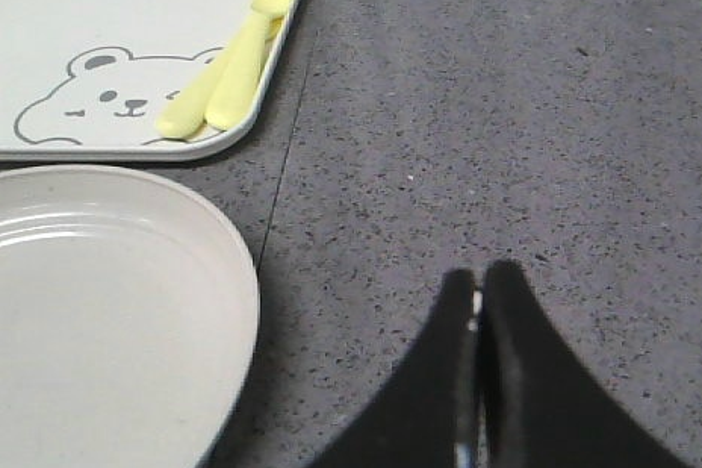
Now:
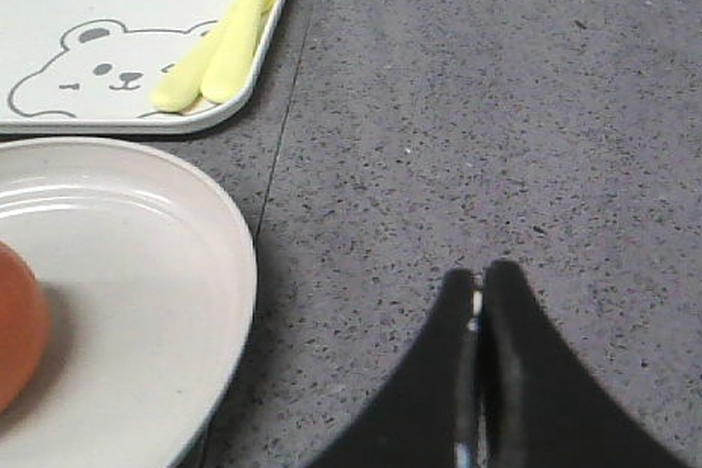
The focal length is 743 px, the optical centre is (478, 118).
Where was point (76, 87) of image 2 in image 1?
[81, 113]
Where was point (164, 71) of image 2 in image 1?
[169, 98]
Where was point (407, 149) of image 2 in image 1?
[410, 176]
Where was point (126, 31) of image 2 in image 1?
[132, 57]
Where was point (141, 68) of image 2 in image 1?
[146, 95]
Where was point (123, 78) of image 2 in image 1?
[128, 104]
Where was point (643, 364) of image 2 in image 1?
[645, 394]
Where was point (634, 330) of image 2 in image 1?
[636, 360]
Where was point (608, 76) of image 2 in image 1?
[610, 103]
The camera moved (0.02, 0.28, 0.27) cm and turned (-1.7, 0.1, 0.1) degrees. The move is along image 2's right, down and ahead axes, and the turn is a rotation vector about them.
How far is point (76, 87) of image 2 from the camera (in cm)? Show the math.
In image 1: (81, 113)
Lens distortion: small
Corrected for the turn = (81, 113) rotated by (1.7, -0.1, -0.1) degrees = (79, 92)
Shift in y = 92 - 87 = 5 px, too small to triangulate
Estimated depth ≈ 40.6 cm
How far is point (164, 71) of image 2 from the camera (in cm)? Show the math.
In image 1: (169, 98)
Lens distortion: small
Corrected for the turn = (169, 98) rotated by (1.7, -0.1, -0.1) degrees = (167, 76)
Shift in y = 76 - 71 = 5 px, too small to triangulate
Estimated depth ≈ 41.7 cm
